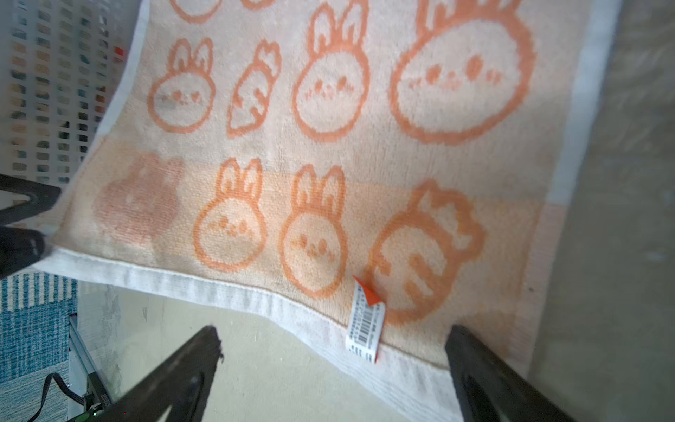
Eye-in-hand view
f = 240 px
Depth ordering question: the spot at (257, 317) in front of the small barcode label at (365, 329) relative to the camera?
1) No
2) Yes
1) No
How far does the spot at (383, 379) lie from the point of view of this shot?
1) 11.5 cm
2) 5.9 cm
1) 11.5 cm
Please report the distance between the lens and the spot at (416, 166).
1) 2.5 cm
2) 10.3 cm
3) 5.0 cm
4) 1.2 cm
2) 10.3 cm
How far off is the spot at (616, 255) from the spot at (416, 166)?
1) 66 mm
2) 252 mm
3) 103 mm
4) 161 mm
1) 66 mm
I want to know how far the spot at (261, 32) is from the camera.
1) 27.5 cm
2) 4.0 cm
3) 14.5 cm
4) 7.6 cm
3) 14.5 cm
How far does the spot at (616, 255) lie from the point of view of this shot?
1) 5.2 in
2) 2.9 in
2) 2.9 in
